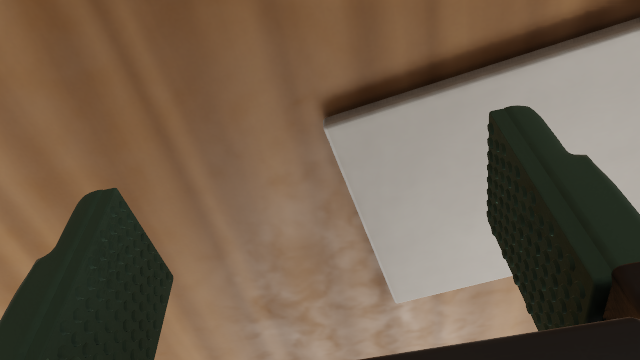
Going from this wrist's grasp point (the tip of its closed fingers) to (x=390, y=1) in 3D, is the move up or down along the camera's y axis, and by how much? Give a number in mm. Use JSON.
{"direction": "up", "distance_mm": 116}

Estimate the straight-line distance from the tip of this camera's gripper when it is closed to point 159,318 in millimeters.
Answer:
53

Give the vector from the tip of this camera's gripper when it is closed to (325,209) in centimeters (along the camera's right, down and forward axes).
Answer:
(0.7, 1.8, 27.0)

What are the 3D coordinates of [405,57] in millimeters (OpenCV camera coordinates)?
(57, -81, 317)

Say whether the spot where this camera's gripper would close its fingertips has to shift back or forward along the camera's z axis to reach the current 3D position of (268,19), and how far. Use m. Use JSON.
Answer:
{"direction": "forward", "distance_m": 0.165}

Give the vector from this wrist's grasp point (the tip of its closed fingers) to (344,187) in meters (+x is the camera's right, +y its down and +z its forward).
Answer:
(0.022, 0.000, 0.255)

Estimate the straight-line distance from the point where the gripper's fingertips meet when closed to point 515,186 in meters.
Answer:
0.053

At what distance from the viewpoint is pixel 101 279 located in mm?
109

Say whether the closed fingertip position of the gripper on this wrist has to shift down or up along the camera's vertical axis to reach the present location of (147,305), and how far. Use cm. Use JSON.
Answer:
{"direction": "down", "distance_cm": 2.7}

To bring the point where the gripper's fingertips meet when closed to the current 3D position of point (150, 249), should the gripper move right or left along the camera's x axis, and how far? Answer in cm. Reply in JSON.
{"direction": "left", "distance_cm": 4.5}

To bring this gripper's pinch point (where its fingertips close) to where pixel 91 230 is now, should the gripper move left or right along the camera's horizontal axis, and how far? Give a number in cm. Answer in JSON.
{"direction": "left", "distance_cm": 5.1}

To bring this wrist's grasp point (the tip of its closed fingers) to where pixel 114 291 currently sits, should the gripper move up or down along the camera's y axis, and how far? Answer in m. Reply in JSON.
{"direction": "down", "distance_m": 0.020}

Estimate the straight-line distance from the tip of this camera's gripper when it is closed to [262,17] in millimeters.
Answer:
199

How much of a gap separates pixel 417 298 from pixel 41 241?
0.343m

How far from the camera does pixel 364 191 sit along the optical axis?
1.219 feet

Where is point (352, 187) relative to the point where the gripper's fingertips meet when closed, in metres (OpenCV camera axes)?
(0.027, -0.001, 0.237)

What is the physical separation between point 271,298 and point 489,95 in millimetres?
283

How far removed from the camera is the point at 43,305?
0.312ft

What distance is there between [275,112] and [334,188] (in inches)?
3.32

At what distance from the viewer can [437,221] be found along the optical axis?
396 mm
